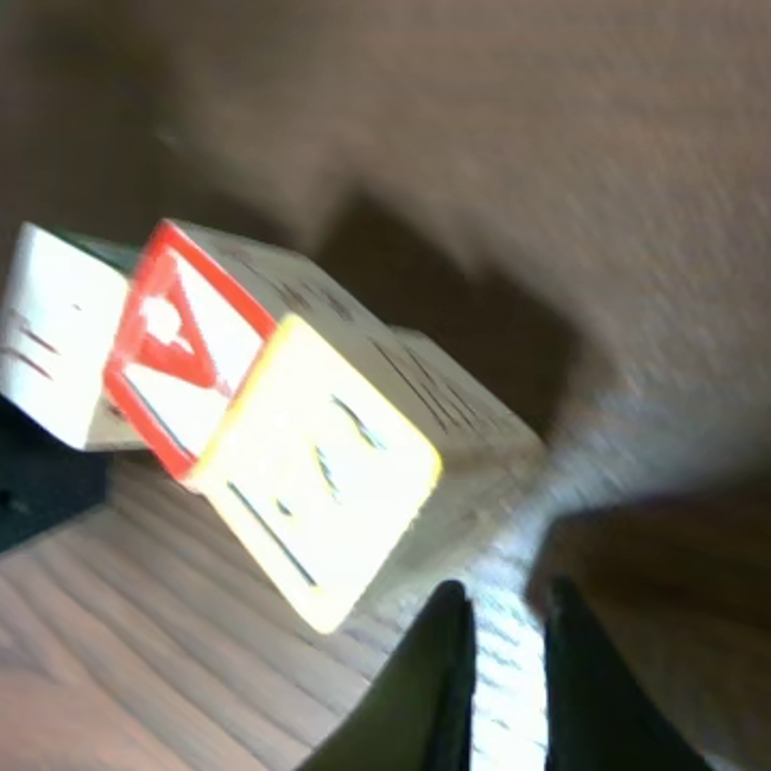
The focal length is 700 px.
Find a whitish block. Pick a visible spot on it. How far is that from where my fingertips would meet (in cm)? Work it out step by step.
Where the fingertips would meet: pixel (491, 637), depth: about 9.5 cm
Whitish block: pixel (67, 279), depth: about 11.2 cm
Forward = object depth - fingertip depth = 11.2 - 9.5 = 1.7 cm
Right of the fingertips: about -6.9 cm
Down from the fingertips: about -5.1 cm
Total distance = sqrt(forward^2 + right^2 + down^2) = sqrt(1.7^2 + (-6.9)^2 + (-5.1)^2) = 8.7 cm
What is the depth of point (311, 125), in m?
0.130
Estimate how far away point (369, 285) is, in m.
0.122
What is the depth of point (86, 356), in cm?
11.0
